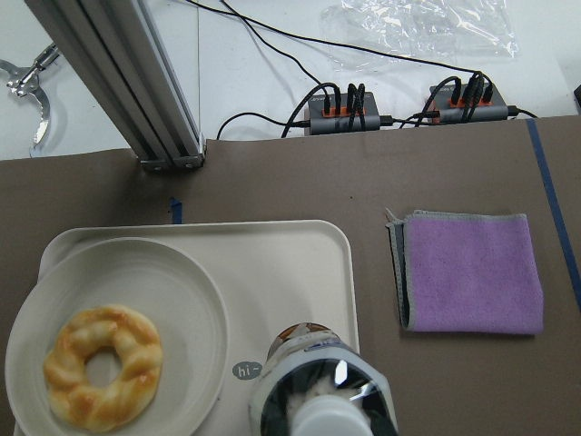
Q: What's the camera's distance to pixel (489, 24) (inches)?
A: 25.9
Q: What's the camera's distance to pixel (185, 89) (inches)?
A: 24.3
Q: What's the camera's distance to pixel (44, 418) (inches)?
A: 14.3
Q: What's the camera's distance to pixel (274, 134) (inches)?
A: 23.2
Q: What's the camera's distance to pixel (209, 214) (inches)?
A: 17.4
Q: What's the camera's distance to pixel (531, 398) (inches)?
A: 15.1
